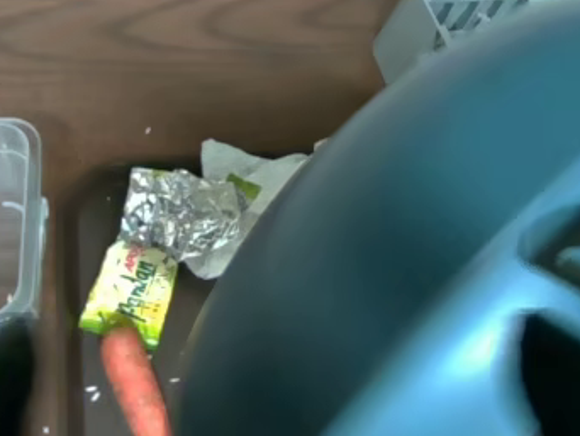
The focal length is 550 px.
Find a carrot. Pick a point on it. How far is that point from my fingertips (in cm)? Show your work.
Where the fingertips would meet: at (271, 339), depth ≈ 9.5 cm
Carrot: at (128, 367), depth ≈ 35.8 cm
Ahead = object depth - fingertip depth = 35.8 - 9.5 = 26.3 cm
Right of the fingertips ≈ -9.6 cm
Down from the fingertips ≈ 11.2 cm
Distance = sqrt(ahead^2 + right^2 + down^2) = sqrt(26.3^2 + (-9.6)^2 + 11.2^2) = 30.2 cm
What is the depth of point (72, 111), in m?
0.475
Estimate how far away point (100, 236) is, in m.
0.424
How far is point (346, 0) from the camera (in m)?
0.612
